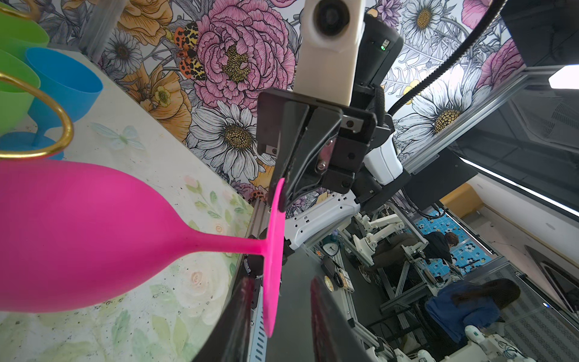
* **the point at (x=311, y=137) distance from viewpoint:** 139 mm
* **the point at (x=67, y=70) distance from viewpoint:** 319 mm
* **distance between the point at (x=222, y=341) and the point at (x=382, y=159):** 399 mm
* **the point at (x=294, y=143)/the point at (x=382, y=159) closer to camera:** the point at (x=294, y=143)
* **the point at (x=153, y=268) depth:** 109 mm
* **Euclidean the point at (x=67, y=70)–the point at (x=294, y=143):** 441 mm
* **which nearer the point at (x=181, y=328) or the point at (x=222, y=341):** the point at (x=222, y=341)
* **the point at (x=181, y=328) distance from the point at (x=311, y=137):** 404 mm
